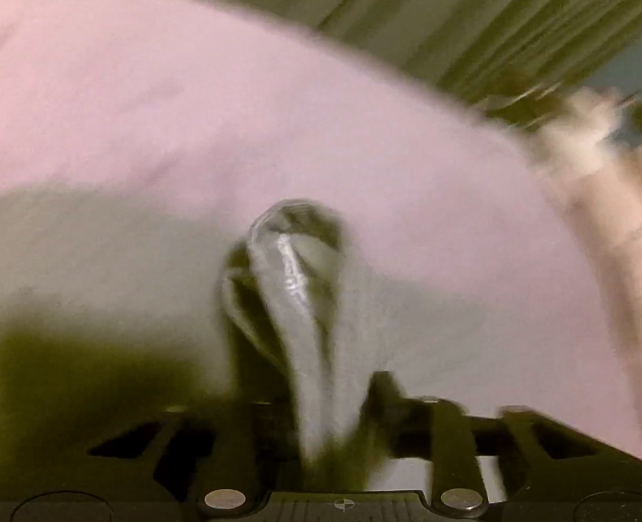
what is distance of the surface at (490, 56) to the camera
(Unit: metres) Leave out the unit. 1.193
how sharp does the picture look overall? pretty blurry, especially toward the edges
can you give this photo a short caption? gripper holding a fold of grey fabric
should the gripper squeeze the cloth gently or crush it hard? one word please gently
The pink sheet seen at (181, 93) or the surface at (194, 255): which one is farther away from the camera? pink sheet seen at (181, 93)
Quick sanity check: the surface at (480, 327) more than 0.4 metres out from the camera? no
